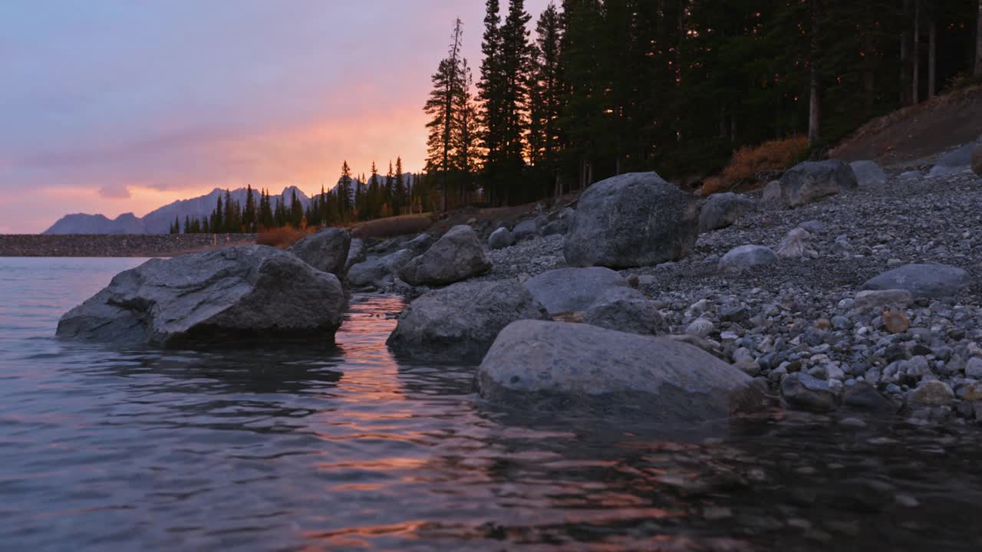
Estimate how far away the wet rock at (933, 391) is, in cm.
510.2
